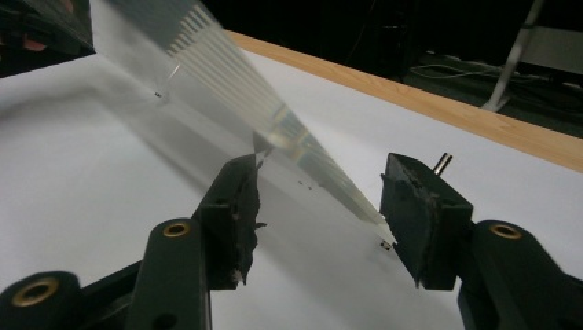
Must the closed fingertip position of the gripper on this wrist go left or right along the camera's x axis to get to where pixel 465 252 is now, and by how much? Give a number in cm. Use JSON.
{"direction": "right", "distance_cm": 3.3}

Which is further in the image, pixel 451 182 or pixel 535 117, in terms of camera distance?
pixel 535 117

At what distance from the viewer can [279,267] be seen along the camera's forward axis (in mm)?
190

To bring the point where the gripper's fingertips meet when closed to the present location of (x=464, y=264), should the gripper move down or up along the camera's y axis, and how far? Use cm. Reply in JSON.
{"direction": "down", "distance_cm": 1.8}

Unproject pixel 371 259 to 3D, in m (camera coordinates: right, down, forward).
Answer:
(0.052, 0.061, 0.192)

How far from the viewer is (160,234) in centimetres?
6.9

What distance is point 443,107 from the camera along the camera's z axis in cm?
36.2

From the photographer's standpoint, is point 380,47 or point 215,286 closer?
point 215,286

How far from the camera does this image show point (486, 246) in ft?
0.202

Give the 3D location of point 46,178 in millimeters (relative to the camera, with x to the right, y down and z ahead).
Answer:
(-218, 12, 265)

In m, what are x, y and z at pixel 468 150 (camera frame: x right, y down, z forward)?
(0.160, -0.013, 0.269)

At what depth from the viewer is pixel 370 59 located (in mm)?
1579

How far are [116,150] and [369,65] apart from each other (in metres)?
1.523

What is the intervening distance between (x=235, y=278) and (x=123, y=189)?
8.33 inches

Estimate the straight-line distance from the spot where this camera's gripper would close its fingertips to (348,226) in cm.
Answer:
11.1

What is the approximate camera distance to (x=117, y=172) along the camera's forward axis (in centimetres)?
26.6

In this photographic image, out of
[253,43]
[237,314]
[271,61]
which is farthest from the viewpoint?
[253,43]

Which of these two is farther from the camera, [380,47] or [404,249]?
[380,47]

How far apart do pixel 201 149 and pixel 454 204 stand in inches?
9.89

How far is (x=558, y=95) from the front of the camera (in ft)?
5.161

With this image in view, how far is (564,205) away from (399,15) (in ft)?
5.375

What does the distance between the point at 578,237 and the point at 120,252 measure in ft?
1.006

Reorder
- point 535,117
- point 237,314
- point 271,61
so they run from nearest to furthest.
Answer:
point 237,314 → point 271,61 → point 535,117

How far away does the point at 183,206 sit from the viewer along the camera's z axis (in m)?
0.231

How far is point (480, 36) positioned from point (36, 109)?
2096 millimetres

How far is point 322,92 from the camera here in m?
0.365

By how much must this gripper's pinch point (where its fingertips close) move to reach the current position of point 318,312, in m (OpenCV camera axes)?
(0.007, 0.077, 0.055)
